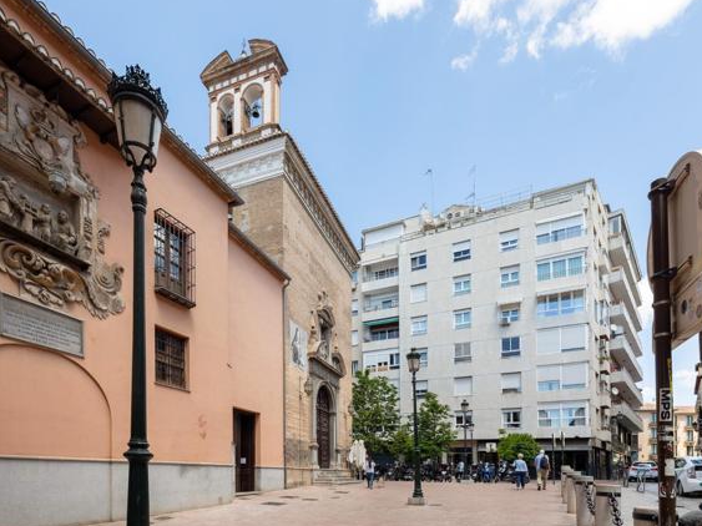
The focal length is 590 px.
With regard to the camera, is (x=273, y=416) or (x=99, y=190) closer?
(x=99, y=190)

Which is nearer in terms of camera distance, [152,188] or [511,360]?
[152,188]

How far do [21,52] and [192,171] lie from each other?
5.49 meters

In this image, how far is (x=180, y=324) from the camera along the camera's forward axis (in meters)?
12.3

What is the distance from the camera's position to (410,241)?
170 feet

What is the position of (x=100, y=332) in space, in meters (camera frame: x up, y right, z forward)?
(-1.14, -4.12, 9.62)

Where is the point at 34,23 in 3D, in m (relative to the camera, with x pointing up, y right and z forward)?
(3.63, -4.79, 8.72)

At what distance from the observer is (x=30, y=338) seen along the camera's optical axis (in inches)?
320

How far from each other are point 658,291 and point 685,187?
56 cm

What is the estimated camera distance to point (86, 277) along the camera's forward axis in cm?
935

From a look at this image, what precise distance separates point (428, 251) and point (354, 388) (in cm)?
1536

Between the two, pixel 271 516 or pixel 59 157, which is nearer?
pixel 59 157

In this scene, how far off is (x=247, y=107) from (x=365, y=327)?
33520mm

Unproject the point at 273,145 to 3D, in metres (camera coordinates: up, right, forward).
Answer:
(4.24, -2.79, 21.14)

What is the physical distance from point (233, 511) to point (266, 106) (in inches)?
597

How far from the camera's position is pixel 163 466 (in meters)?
11.0

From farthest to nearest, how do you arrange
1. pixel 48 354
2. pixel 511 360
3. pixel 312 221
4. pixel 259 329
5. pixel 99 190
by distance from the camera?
1. pixel 511 360
2. pixel 312 221
3. pixel 259 329
4. pixel 99 190
5. pixel 48 354

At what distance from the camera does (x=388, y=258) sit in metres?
53.7

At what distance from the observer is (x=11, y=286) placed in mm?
7887

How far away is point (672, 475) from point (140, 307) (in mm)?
3606

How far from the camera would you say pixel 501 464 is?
36.8m

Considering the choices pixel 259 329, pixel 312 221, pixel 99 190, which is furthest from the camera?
pixel 312 221

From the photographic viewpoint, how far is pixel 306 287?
2310cm
